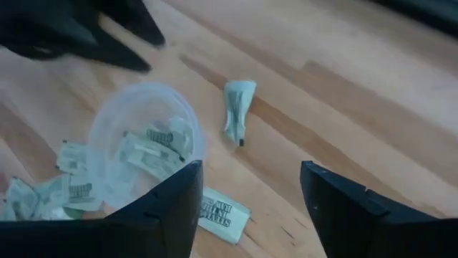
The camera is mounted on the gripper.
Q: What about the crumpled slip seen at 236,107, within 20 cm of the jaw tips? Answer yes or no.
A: Yes
